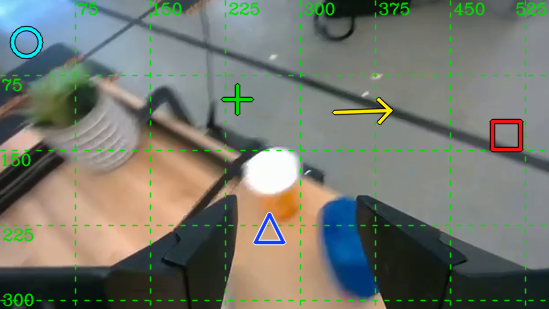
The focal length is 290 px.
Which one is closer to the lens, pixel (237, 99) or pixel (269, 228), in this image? pixel (269, 228)
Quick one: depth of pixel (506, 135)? 1.5 m
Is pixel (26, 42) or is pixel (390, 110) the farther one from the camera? pixel (26, 42)
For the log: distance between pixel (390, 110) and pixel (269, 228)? 1.6 m
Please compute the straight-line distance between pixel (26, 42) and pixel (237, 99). 2.5 m
